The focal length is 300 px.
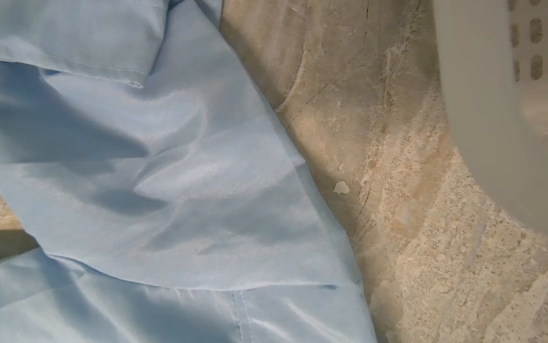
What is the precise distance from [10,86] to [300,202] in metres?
0.188

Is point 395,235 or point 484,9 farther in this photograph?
point 395,235

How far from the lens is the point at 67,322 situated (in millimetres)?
186

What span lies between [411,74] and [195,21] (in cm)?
12.4

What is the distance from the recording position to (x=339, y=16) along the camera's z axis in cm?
17.2

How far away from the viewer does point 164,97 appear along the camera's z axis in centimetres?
17.3

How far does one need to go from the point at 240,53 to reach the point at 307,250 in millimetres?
114

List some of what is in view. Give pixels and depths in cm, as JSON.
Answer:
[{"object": "doubled cuff", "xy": [75, 22], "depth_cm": 16.6}]

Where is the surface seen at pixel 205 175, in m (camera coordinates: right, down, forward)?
(-0.043, 0.003, 0.182)

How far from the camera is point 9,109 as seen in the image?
16.9 centimetres

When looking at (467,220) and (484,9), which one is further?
(467,220)

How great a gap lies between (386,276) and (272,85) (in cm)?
12.5

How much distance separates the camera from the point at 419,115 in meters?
0.170

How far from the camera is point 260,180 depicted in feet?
0.575

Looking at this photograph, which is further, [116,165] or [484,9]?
[116,165]

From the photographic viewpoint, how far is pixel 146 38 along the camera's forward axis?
16.9cm

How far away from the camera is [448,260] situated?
17.1cm

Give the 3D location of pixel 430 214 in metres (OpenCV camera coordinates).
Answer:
(0.087, 0.023, 0.171)
